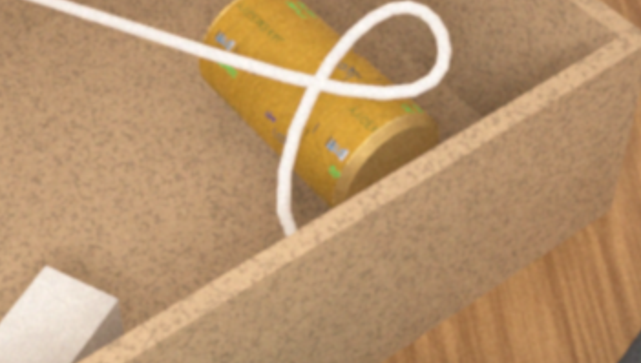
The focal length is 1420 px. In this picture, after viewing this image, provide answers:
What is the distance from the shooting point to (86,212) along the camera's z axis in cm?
71.4

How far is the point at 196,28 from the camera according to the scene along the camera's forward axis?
31.49 inches

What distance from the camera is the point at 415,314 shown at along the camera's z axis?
2.145 feet

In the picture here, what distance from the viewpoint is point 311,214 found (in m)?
0.715

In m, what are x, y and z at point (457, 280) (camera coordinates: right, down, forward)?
(0.063, 0.045, 0.659)

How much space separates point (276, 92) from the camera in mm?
692

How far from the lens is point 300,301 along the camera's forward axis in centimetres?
57.6

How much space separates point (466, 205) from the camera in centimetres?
61.6

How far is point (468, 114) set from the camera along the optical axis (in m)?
0.759

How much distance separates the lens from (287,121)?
68.8 centimetres
